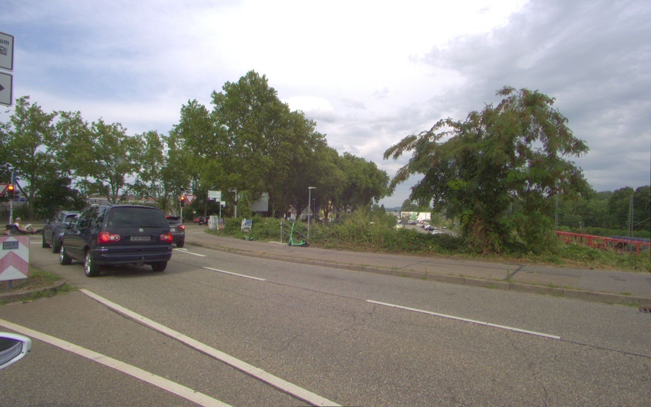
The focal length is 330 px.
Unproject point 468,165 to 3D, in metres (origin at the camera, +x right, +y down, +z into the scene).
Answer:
(5.44, -1.65, 12.74)

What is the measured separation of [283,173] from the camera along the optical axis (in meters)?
47.1

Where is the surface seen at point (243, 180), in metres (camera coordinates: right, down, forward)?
(-11.03, -3.73, 44.48)

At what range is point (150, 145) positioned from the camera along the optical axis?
61.4 m

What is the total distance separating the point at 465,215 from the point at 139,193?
2578 inches

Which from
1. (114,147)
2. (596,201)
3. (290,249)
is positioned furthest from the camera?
(114,147)

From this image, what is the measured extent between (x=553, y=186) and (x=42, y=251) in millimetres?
18367

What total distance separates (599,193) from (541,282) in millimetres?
4467

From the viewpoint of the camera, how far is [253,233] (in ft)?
68.7

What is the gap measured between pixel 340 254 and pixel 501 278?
6.29m

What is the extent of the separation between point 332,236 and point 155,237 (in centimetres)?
1030

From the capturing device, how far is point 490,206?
38.3 ft

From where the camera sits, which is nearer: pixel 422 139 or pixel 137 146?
pixel 422 139

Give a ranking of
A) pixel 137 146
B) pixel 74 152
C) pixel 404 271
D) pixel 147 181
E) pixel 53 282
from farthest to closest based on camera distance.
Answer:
pixel 137 146 > pixel 147 181 > pixel 74 152 > pixel 404 271 > pixel 53 282

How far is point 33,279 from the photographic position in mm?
6405

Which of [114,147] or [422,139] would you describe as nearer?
[422,139]

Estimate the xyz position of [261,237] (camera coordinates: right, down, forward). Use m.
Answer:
(-3.89, 1.63, 20.09)

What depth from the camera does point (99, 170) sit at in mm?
50125

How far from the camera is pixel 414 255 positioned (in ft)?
41.5

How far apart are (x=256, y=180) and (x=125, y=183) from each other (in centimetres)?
2625

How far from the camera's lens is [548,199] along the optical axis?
11194mm

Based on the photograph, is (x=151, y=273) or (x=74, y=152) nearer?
(x=151, y=273)

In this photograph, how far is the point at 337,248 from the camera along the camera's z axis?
49.3 ft
